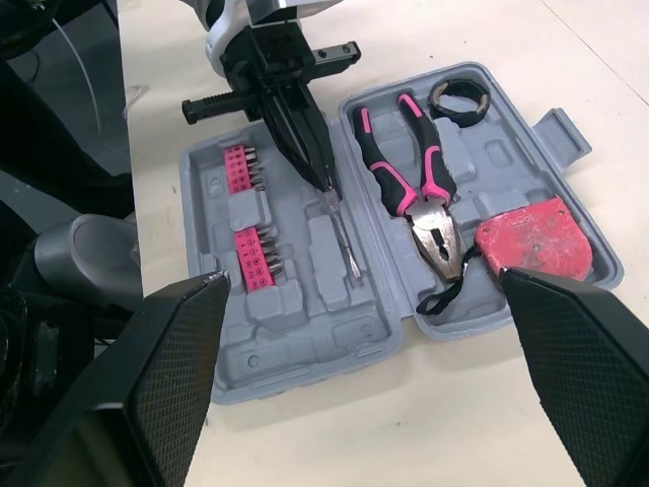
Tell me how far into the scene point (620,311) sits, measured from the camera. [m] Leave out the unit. 0.068
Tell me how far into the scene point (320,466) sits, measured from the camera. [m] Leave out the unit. 0.213
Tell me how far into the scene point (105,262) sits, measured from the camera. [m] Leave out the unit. 0.397
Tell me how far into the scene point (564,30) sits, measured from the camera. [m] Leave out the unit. 0.349
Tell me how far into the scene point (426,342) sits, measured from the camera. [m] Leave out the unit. 0.235
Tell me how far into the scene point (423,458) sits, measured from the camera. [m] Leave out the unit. 0.208
